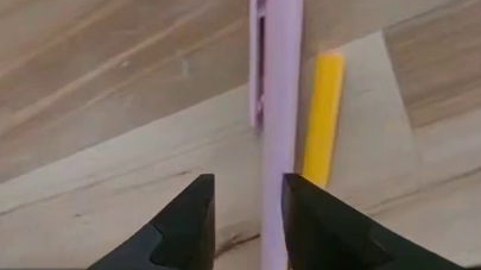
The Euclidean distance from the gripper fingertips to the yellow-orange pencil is 4.1 cm.
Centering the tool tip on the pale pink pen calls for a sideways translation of 0.5 cm to the right.
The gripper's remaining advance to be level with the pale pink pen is 0.7 cm.
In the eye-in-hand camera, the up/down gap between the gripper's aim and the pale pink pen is 4.7 cm up.
